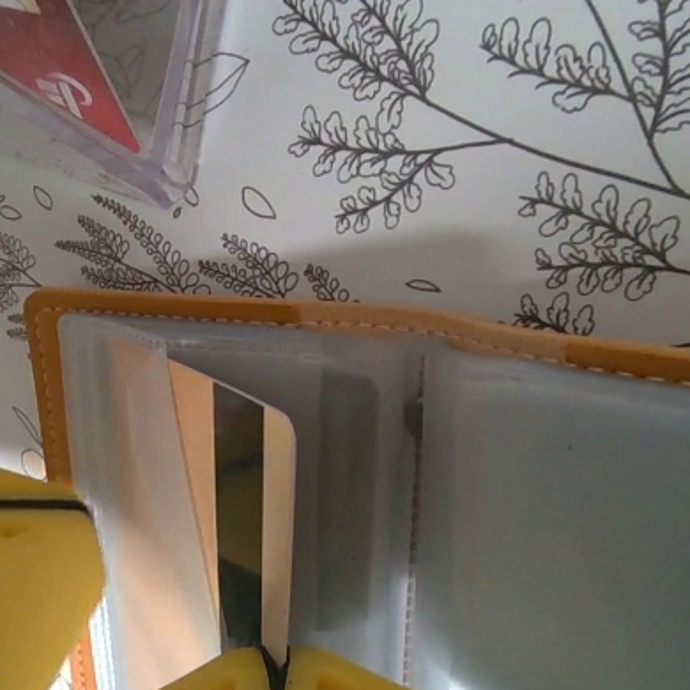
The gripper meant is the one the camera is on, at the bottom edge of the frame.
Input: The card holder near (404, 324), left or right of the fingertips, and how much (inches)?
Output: right by 0.7 inches
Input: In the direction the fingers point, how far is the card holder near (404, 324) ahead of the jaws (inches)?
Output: around 1.1 inches
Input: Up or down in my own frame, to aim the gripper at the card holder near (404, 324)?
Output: up
